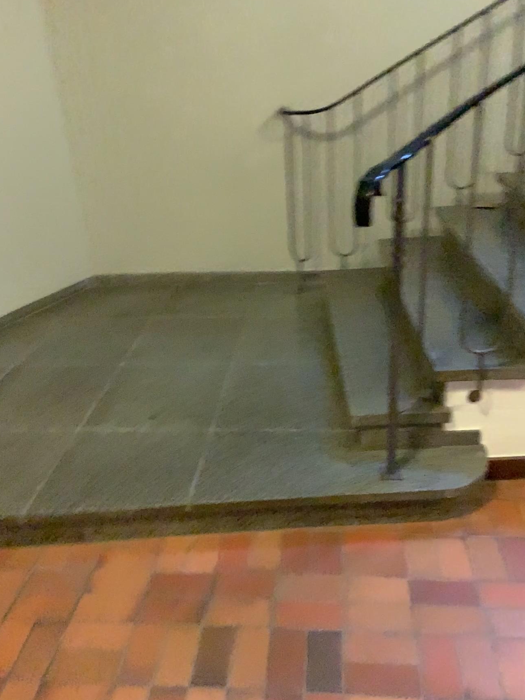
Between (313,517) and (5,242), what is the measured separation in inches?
95.1

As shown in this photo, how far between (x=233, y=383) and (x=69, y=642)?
131cm

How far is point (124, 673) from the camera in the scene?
70.3 inches

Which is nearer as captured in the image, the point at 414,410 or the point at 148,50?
the point at 414,410

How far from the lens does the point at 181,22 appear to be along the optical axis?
140 inches

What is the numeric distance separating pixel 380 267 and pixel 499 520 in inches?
78.9

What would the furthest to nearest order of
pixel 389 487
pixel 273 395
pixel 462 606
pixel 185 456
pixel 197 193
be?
1. pixel 197 193
2. pixel 273 395
3. pixel 185 456
4. pixel 389 487
5. pixel 462 606

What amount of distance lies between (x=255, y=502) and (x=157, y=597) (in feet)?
1.44

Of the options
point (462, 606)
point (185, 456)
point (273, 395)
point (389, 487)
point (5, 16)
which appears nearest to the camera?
point (462, 606)

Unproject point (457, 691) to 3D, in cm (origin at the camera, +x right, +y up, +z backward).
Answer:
(50, -88, -167)

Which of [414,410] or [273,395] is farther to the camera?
[273,395]

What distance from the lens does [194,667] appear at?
5.87 feet

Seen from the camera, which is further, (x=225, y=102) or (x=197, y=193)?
(x=197, y=193)

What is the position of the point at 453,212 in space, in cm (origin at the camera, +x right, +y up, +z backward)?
(106, 77, -360)

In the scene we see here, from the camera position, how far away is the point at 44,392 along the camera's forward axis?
2.96 metres

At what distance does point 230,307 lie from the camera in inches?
147

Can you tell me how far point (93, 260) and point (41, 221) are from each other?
0.45 metres

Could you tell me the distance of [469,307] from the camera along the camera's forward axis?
2.65 meters

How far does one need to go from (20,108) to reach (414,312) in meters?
2.65

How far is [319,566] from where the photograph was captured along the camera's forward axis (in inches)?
82.5

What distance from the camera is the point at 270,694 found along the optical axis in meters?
1.70

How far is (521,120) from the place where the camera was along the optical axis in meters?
3.56

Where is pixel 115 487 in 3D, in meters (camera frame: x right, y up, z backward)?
(-0.52, -0.48, -2.31)
